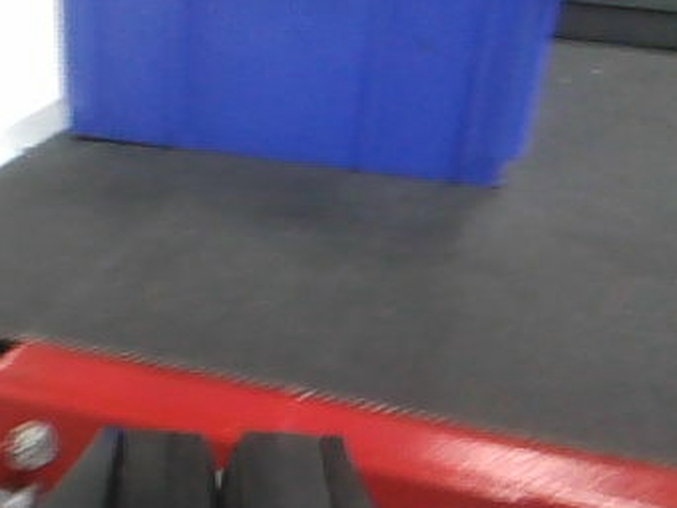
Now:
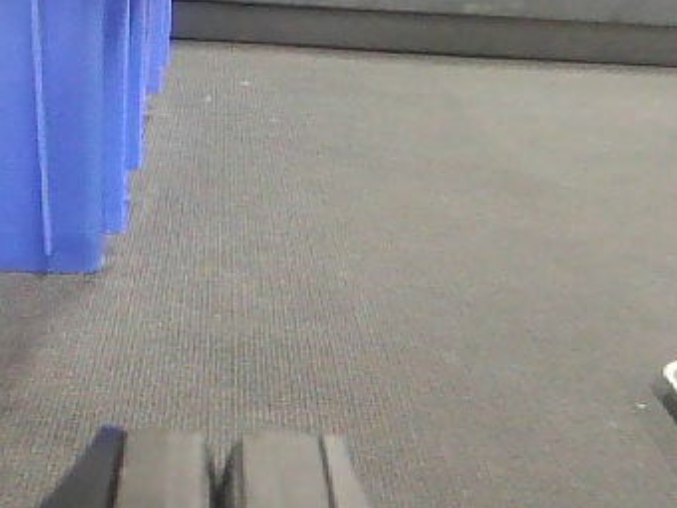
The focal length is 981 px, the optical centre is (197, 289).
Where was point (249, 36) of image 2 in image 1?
[597, 34]
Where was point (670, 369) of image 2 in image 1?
out of view
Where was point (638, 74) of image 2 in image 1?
out of view
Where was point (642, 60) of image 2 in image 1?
out of view
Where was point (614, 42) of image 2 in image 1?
out of view
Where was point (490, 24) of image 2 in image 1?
out of view
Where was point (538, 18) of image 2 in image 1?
out of view
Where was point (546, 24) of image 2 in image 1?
out of view
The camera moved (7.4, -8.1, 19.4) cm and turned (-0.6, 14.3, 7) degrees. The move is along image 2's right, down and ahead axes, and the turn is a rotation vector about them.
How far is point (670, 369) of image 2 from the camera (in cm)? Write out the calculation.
In image 1: out of view, so can't triangulate
Depth by eye: about 41.8 cm
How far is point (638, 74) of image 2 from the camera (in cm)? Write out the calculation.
In image 1: out of view, so can't triangulate
Depth by eye: about 98.4 cm
